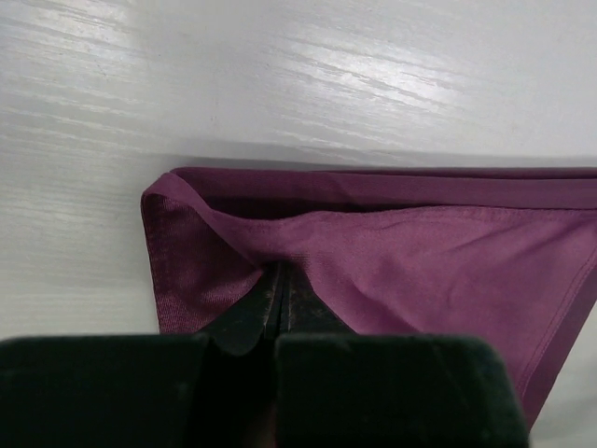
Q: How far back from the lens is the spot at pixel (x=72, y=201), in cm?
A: 12.7cm, roughly.
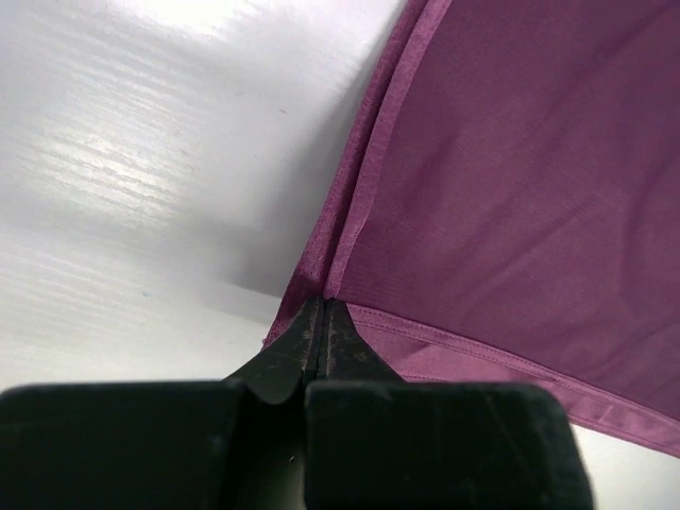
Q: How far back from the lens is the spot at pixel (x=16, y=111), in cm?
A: 13.3cm, roughly.
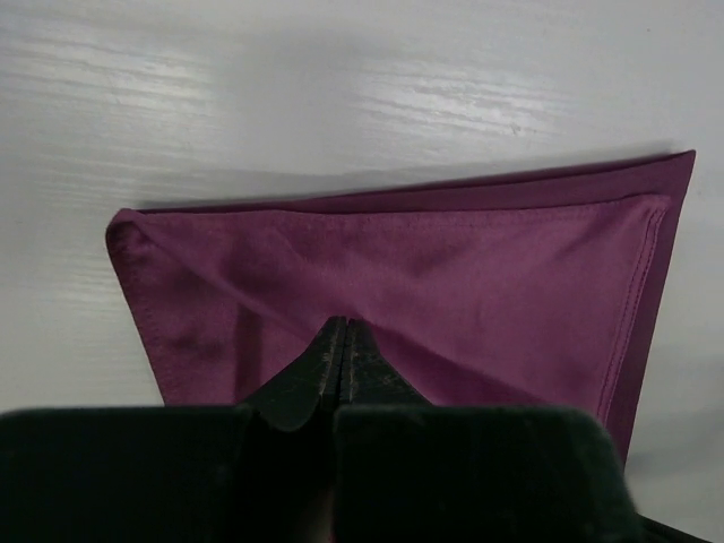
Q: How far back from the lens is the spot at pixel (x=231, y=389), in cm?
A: 20.0cm, roughly.
